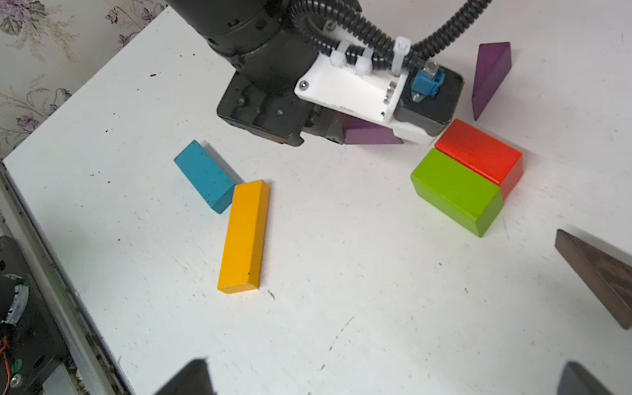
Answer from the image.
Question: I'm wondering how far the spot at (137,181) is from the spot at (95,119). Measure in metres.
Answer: About 0.160 metres apart.

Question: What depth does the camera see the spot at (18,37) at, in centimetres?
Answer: It's roughly 59.8 centimetres from the lens.

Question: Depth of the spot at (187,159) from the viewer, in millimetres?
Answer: Roughly 430 millimetres.

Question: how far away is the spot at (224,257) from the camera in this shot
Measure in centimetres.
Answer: Maybe 35.0 centimetres.

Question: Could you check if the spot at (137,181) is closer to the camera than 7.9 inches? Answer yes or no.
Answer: no

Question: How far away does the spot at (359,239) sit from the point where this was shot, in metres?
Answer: Somewhere near 0.319 metres.

